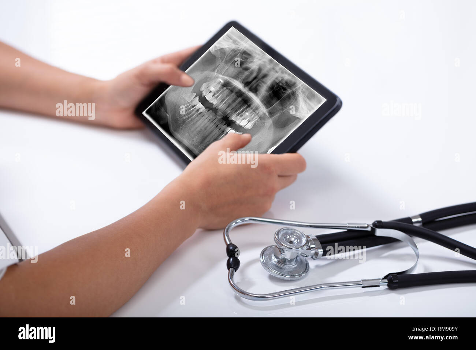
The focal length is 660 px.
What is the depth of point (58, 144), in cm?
73.9
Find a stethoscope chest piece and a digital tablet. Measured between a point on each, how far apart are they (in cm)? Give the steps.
Stethoscope chest piece: at (286, 254), depth ≈ 59.9 cm
Digital tablet: at (238, 98), depth ≈ 72.0 cm
Offset in the image plane ≈ 16.1 cm
Depth offset = 72.0 − 59.9 = 12.1 cm
Total distance = √(offset in the image plane² + depth offset²) = √(16.1² + 12.1²) = 20.1 cm
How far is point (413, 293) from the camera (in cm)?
59.5
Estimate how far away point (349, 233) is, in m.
0.627
